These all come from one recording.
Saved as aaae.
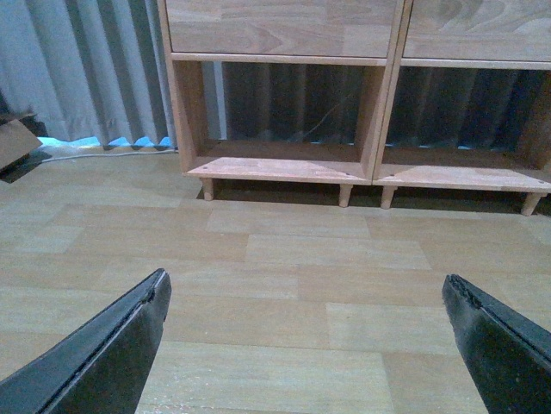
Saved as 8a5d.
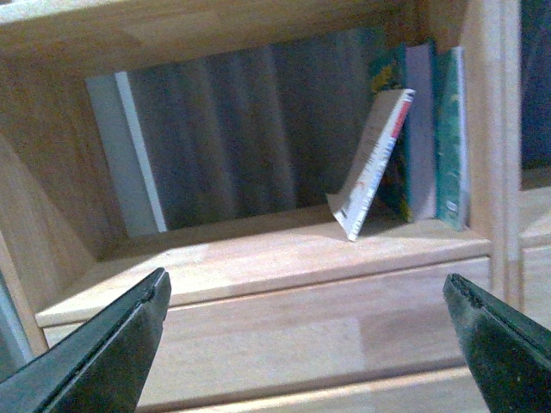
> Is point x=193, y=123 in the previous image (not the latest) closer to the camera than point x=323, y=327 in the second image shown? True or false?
False
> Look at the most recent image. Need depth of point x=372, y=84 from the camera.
About 573 millimeters
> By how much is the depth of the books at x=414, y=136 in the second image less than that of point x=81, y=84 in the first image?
763 millimeters
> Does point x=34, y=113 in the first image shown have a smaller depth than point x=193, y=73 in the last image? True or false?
False
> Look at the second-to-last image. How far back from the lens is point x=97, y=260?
About 901 millimeters
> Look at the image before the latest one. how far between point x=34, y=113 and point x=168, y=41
About 771 millimeters
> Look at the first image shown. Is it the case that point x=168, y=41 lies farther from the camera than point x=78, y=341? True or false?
True
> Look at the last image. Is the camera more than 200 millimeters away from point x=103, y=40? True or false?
True
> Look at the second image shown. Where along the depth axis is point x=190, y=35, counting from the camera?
About 484 millimeters
